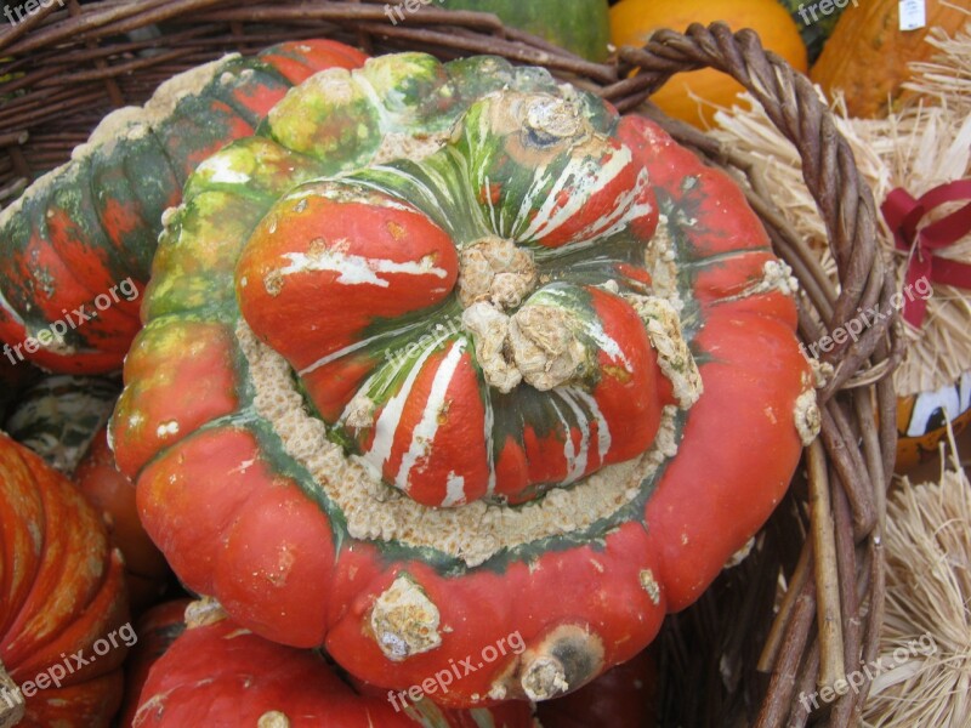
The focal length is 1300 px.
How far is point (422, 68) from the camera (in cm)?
50.7
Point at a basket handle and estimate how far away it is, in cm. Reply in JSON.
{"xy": [813, 153], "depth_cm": 52.1}
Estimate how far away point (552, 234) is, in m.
0.45
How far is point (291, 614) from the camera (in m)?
0.45
